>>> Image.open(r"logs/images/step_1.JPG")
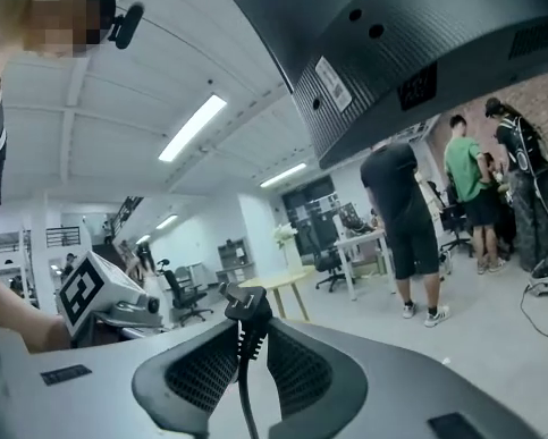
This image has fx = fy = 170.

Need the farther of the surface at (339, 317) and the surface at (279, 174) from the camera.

surface at (279, 174)

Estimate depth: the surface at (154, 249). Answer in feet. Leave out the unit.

16

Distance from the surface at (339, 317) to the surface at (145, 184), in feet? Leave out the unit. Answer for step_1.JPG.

13

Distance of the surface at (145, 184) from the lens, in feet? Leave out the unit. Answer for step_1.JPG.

10

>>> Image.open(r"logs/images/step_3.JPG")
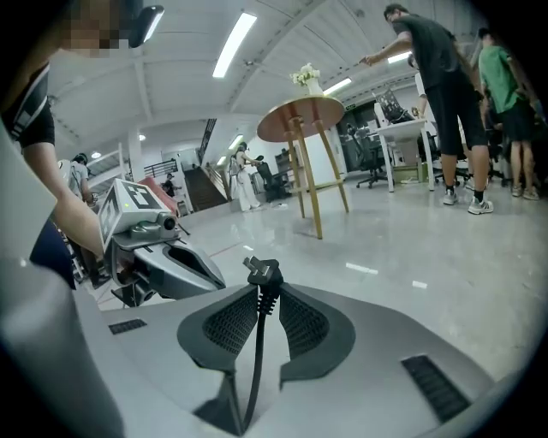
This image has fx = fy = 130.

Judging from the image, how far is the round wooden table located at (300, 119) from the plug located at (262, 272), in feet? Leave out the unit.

3

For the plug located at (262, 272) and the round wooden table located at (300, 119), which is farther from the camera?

round wooden table

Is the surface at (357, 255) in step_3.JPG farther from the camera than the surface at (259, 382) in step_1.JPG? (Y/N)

N.

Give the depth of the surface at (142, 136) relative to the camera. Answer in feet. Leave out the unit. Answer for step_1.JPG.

6

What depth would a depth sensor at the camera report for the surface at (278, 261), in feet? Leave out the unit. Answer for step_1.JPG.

14

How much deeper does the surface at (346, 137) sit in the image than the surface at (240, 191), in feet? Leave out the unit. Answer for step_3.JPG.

4

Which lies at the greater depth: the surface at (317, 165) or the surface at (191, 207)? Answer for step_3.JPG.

surface at (191, 207)

